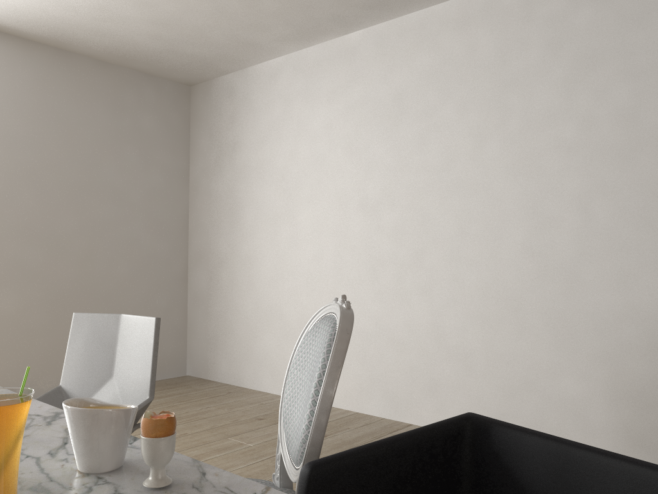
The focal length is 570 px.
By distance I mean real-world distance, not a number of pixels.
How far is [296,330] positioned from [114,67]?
7.74 feet

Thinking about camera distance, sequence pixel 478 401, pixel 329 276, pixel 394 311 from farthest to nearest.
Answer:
1. pixel 329 276
2. pixel 394 311
3. pixel 478 401

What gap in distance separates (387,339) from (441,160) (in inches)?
42.7

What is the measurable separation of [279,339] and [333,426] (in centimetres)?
92

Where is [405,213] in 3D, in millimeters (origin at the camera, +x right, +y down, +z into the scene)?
(446, -196, 3312)

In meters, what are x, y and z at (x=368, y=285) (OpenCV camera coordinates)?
(0.24, 0.23, 3.47)

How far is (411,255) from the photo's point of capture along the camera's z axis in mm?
3277

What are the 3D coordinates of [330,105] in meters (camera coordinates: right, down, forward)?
(0.01, -0.92, 3.71)

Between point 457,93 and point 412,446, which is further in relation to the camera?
point 457,93

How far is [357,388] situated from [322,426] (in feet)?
8.14

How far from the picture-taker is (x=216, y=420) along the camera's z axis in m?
3.30

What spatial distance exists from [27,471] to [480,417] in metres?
0.83

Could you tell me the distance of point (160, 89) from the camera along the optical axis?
4.50 meters

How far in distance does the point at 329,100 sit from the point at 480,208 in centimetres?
131

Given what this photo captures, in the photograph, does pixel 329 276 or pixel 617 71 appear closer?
pixel 617 71

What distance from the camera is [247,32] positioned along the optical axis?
3620 mm

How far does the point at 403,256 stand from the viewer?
3314mm

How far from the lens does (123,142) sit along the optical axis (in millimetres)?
4259

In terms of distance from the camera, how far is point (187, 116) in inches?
185

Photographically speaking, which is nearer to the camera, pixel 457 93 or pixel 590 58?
pixel 590 58

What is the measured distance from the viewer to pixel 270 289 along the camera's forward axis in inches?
159

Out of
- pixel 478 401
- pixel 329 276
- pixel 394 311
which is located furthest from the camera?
pixel 329 276

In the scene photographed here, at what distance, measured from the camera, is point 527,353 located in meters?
2.82
